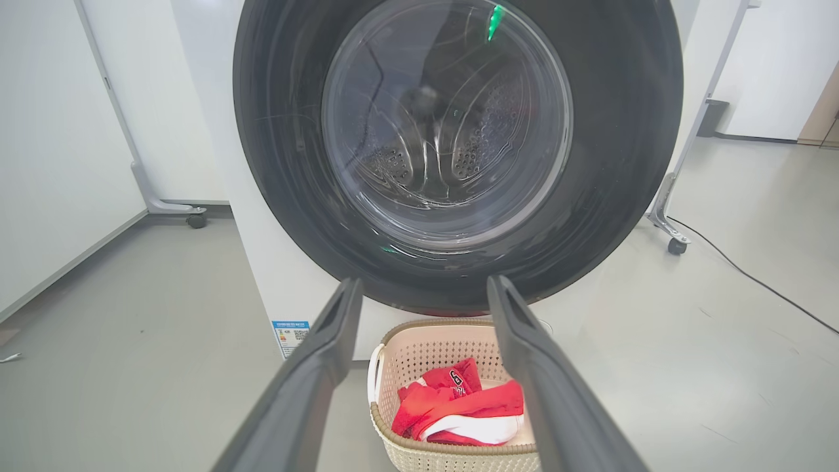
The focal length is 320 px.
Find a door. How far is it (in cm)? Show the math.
Position in the image: (617, 130)
Edge pixels: (246, 158), (669, 158)
Apparent size = 669 - 246 = 423 px
Physical size ~ 45.3 cm
Depth = focal length * physical size / apparent size = 320 * 45.3 / 423 = 34.3 cm
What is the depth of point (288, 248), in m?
0.468
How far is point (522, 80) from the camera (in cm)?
37.7
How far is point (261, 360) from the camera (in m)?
0.617
